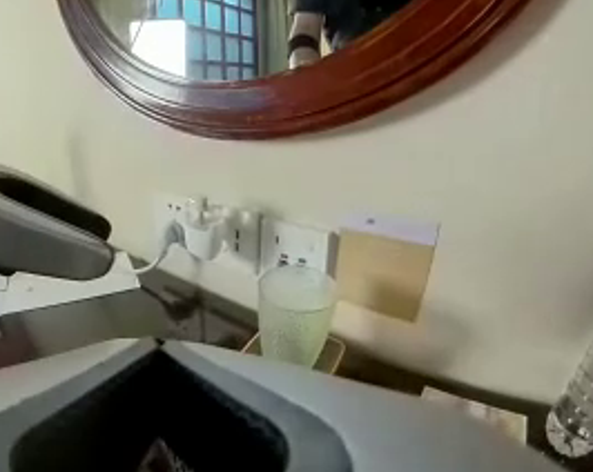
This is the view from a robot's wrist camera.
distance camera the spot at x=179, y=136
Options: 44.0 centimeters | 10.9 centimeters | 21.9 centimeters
44.0 centimeters
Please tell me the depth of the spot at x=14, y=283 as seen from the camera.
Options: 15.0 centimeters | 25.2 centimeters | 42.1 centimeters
42.1 centimeters
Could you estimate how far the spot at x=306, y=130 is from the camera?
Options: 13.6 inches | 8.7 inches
13.6 inches
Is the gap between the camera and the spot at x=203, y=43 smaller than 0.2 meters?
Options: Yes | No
No
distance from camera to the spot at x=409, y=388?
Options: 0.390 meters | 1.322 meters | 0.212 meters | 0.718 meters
0.390 meters
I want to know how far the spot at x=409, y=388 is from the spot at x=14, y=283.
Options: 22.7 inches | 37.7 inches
22.7 inches
